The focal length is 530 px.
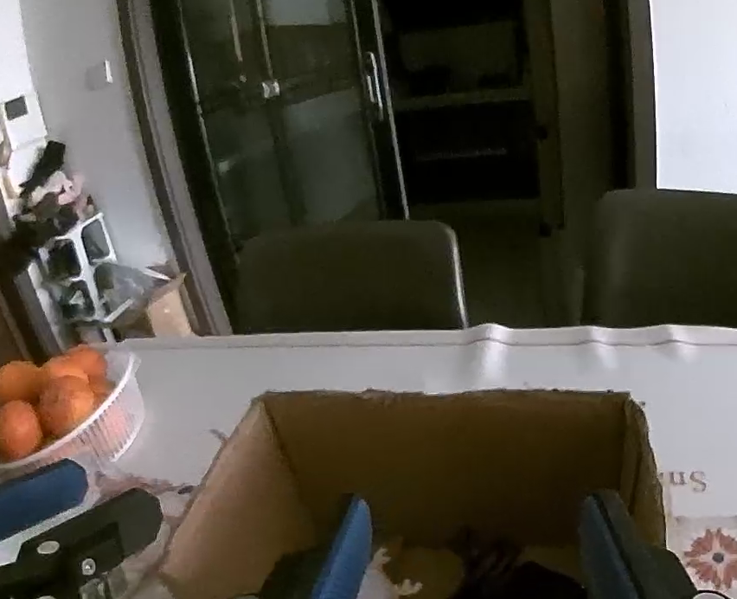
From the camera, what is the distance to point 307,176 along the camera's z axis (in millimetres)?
1687

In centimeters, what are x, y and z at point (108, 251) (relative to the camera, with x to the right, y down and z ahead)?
(-101.1, -20.8, 188.6)

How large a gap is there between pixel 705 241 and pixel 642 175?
63.7 cm

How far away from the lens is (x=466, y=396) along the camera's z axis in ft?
0.950

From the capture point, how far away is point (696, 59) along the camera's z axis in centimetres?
104.1

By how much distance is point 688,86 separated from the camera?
108.2cm

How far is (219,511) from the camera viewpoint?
274 millimetres

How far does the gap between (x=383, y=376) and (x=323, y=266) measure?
238 mm

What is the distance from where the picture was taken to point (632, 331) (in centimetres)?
57.5

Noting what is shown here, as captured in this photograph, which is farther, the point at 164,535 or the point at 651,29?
the point at 651,29

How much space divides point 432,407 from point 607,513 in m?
0.205

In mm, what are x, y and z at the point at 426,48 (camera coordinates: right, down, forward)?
(141, -750, 1457)

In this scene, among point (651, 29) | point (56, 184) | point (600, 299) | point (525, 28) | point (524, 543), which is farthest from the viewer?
point (56, 184)

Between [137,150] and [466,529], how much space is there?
1769 mm

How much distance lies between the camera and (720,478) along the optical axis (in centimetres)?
35.0

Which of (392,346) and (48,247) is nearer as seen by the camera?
(392,346)

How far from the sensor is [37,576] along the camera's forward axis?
100 mm

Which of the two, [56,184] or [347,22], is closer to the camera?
[347,22]

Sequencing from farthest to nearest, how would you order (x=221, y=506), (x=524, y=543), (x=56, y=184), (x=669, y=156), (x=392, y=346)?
(x=56, y=184), (x=669, y=156), (x=392, y=346), (x=524, y=543), (x=221, y=506)

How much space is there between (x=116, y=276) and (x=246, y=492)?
175.1cm

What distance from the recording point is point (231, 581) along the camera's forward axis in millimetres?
270

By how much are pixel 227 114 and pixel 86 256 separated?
719 millimetres

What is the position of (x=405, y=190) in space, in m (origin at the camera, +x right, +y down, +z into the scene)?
(0.105, -0.336, 1.617)
